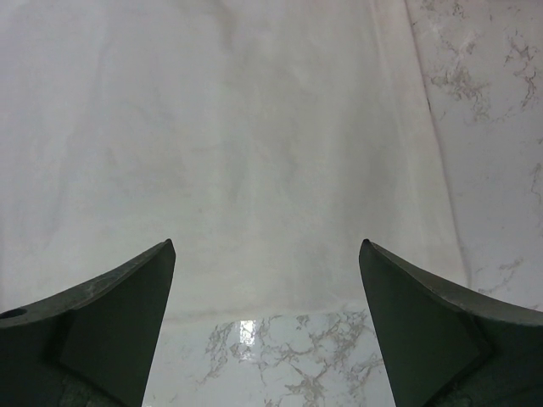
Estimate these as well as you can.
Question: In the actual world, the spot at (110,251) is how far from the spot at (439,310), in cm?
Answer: 33.8

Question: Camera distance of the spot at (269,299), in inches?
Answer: 11.7

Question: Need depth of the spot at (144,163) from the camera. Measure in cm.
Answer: 33.1

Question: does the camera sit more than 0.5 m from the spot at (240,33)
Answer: No

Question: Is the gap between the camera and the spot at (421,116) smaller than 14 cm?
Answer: No

